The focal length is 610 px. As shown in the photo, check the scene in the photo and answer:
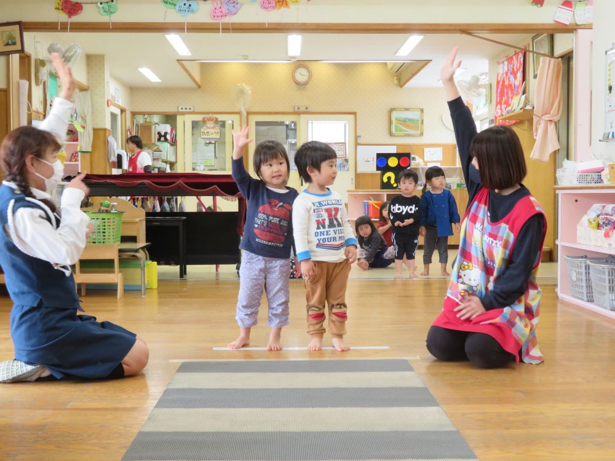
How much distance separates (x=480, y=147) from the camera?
2.39 meters

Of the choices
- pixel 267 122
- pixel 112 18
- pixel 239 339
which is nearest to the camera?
pixel 239 339

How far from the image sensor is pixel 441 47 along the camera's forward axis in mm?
7867

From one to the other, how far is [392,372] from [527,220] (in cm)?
77

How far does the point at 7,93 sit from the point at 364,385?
4953 millimetres

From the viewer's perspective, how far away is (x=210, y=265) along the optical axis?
6832 millimetres

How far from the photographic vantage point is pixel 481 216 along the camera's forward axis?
250 cm

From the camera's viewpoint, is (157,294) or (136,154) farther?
(136,154)

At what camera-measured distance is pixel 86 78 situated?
8578 mm

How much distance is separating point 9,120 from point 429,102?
749 centimetres

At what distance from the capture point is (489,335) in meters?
2.38

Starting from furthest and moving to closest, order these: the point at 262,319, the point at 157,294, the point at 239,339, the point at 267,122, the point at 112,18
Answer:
1. the point at 267,122
2. the point at 112,18
3. the point at 157,294
4. the point at 262,319
5. the point at 239,339

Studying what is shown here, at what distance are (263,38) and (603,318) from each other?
17.8 feet

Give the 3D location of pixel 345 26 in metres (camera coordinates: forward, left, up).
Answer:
(5.36, -0.33, 1.79)

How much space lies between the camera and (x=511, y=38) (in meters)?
7.46

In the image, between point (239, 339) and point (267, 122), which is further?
point (267, 122)

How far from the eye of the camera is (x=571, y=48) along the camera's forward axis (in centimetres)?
630

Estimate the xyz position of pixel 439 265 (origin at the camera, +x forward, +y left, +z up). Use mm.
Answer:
(6562, -1415, -379)

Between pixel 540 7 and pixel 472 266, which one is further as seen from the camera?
pixel 540 7

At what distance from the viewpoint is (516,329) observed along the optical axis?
2420mm

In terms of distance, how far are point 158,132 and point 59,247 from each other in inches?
362

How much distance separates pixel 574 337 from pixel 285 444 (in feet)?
6.43

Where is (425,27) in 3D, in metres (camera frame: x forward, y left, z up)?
(5.39, -1.04, 1.79)
